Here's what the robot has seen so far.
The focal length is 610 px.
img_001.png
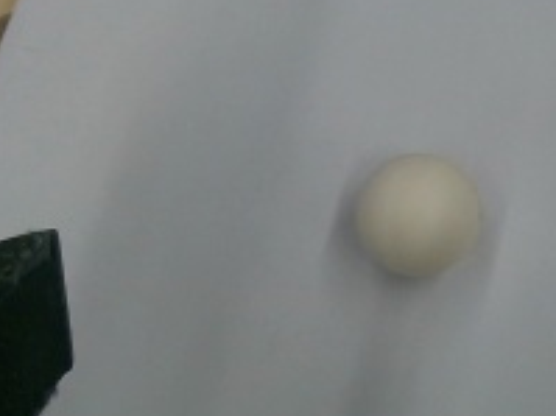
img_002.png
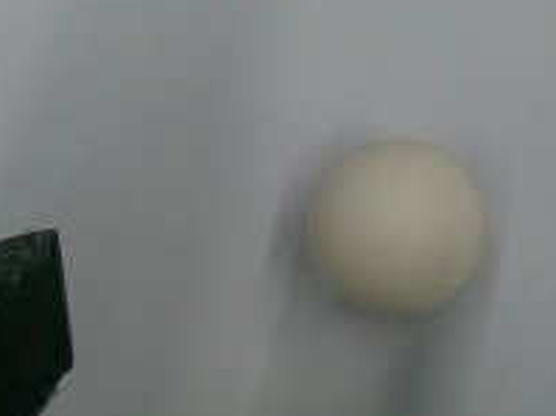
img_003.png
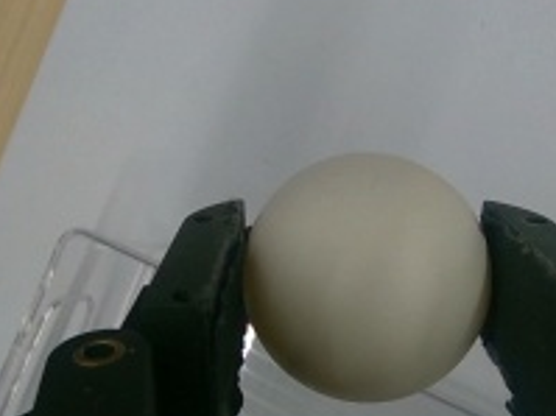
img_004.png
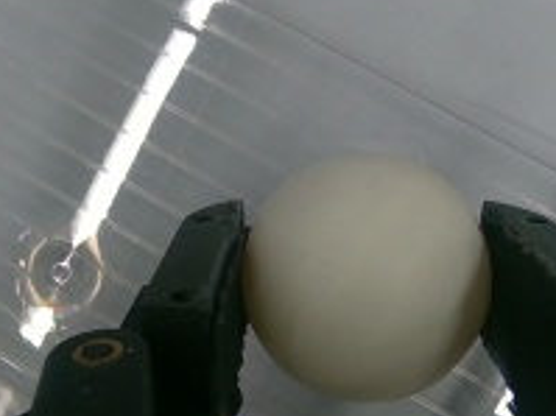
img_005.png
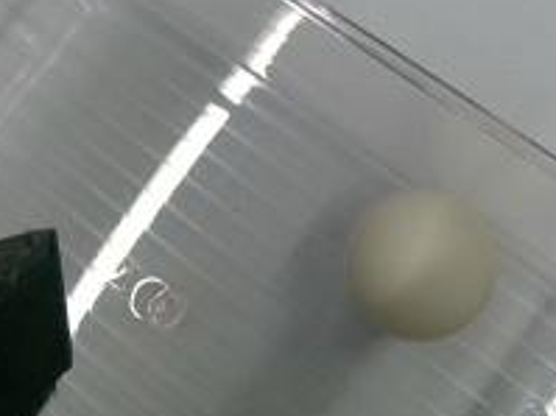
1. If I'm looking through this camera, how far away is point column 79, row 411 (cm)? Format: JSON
{"answer_cm": 19.3}
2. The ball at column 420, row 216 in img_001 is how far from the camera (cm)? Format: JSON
{"answer_cm": 18.1}
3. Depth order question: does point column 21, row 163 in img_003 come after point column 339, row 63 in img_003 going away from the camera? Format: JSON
{"answer": true}
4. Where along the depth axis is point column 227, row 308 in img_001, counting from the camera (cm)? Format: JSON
{"answer_cm": 22.9}
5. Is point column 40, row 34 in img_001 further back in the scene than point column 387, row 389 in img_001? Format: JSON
{"answer": true}
